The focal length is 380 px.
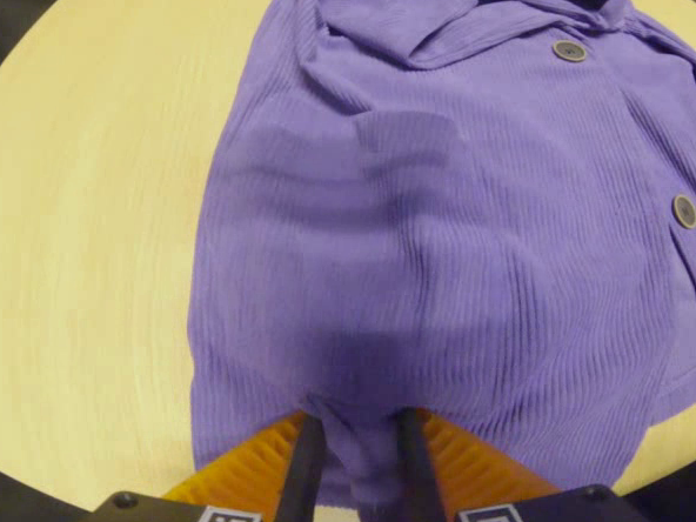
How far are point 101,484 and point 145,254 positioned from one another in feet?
0.463

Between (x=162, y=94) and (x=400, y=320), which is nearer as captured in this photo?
(x=400, y=320)

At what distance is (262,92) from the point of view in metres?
0.176

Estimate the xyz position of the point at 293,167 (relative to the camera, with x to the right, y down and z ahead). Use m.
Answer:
(-0.025, -0.047, 0.161)

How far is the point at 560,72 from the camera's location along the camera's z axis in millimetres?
184

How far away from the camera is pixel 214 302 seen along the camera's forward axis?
5.81 inches

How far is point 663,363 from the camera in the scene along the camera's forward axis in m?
0.127

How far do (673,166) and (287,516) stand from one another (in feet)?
0.909

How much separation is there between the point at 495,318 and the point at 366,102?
5.10 inches

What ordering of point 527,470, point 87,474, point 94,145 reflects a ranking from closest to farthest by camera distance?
1. point 527,470
2. point 87,474
3. point 94,145

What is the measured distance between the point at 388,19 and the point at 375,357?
223 mm

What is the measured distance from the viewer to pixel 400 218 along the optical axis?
149mm

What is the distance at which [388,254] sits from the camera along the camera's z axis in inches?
5.76

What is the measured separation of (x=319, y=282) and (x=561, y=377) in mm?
110

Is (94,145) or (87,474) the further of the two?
(94,145)

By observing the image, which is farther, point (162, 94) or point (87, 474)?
point (162, 94)

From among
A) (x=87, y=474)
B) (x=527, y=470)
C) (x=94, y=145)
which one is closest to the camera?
(x=527, y=470)

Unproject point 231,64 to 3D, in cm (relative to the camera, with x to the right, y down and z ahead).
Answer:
(-7.3, -13.6, 19.4)

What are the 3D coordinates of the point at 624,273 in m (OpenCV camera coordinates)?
(0.132, 0.008, 0.144)

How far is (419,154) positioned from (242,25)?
0.584 feet

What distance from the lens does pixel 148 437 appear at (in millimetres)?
137

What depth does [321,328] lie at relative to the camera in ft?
0.460

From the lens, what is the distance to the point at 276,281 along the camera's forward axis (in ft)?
0.473
